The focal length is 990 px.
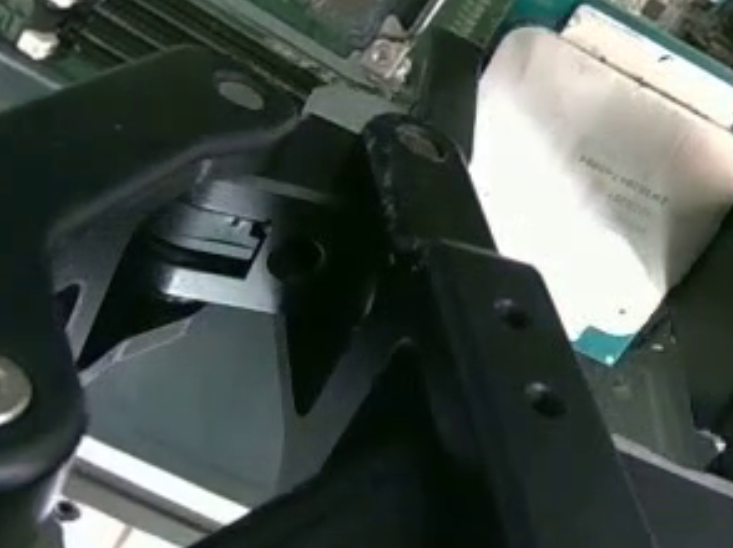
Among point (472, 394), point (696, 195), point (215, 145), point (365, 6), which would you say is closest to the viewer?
point (472, 394)

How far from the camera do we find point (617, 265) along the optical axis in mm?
152

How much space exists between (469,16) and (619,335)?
18.9cm

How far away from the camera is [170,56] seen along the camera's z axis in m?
0.111

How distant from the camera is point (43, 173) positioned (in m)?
0.088

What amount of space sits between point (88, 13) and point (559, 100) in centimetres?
23.4

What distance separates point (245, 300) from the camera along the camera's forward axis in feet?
0.370

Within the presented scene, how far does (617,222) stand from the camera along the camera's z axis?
14.8cm

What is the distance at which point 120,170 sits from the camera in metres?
0.092

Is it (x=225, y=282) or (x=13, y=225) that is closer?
(x=13, y=225)

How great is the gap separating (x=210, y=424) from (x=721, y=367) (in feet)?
0.546

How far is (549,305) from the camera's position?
0.305 feet

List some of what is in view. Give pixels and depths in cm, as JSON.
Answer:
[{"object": "cpu", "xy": [619, 173], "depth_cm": 14.4}]

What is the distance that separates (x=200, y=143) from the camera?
0.100m

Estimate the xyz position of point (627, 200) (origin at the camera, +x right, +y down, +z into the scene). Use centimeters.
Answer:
(3.9, -1.1, 14.6)

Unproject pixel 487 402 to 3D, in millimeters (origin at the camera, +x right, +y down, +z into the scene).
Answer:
(10, 10, 78)

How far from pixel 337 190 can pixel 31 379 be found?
0.050 metres

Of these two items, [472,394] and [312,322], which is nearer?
[472,394]
